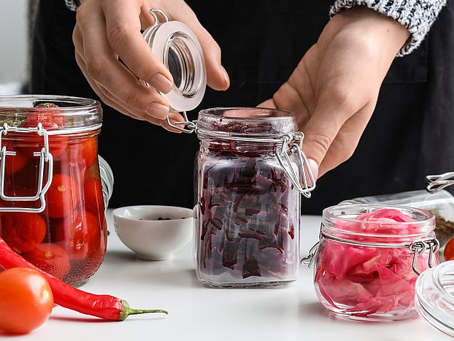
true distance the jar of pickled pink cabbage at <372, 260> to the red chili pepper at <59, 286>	18.4 centimeters.
